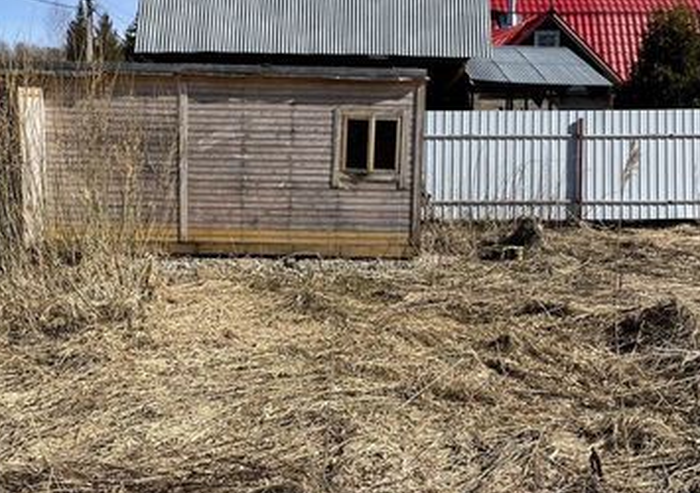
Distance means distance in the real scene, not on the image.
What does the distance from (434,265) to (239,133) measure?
2932mm

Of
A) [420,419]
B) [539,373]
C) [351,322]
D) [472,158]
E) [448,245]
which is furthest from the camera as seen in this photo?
[472,158]

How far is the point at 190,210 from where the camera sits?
1030 centimetres

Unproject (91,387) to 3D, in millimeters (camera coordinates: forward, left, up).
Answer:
(5190, 1606, -873)

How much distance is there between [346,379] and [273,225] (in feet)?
16.9

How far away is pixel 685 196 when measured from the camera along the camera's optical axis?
14764mm

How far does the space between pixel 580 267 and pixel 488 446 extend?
6341 mm

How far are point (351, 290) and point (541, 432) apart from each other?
4.29 metres

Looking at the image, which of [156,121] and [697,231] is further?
[697,231]

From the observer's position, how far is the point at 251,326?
701 cm

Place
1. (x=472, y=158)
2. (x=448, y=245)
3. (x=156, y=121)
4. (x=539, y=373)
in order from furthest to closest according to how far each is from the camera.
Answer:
(x=472, y=158) → (x=448, y=245) → (x=156, y=121) → (x=539, y=373)

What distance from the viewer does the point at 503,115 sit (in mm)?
14532

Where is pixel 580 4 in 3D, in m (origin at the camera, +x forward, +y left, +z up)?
(30.62, -8.47, 8.89)

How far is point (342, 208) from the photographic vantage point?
1046 cm

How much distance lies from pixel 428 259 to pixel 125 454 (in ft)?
23.8

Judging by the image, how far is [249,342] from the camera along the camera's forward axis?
6450mm

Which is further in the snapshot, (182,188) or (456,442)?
(182,188)

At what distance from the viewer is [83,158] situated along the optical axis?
6797mm

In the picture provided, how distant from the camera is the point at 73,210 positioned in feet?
21.9

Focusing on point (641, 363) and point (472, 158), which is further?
point (472, 158)

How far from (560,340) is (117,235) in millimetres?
3648

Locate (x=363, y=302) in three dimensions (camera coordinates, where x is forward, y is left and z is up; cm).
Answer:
(810, -13, -54)

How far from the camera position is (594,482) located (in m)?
3.97
